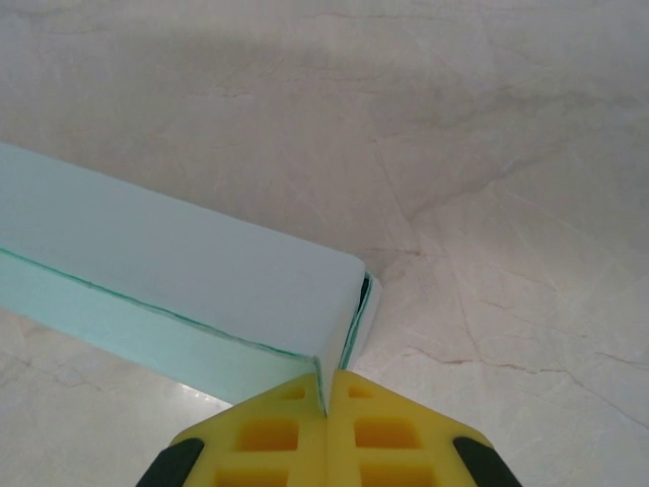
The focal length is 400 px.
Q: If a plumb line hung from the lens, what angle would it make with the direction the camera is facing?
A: 11 degrees
